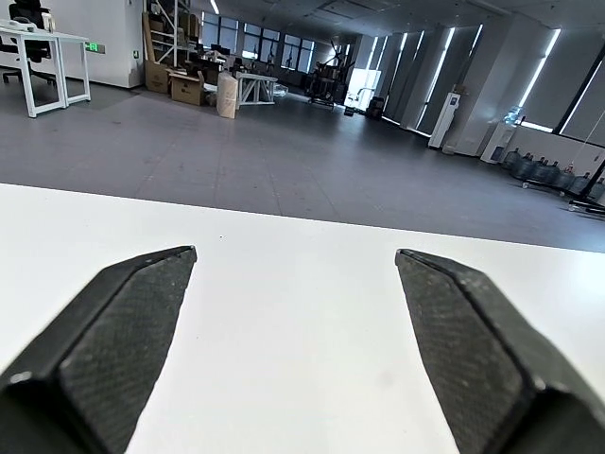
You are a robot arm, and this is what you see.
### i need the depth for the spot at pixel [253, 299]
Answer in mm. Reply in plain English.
It's 261 mm away.

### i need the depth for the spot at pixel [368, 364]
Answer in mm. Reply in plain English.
It's 226 mm away.

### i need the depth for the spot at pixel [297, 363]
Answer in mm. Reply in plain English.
It's 212 mm away.

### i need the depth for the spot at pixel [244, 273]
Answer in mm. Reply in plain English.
It's 288 mm away.

